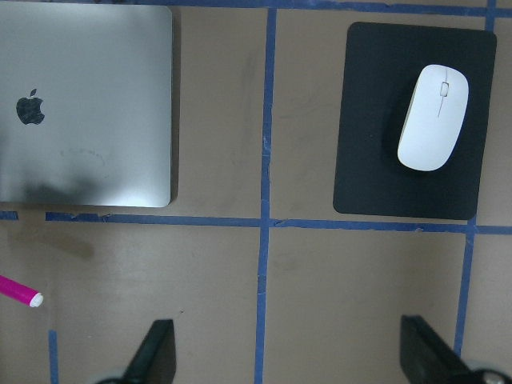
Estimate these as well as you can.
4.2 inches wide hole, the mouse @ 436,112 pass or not yes
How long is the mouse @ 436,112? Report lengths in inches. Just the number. 4.4
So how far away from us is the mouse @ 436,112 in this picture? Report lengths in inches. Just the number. 15.4
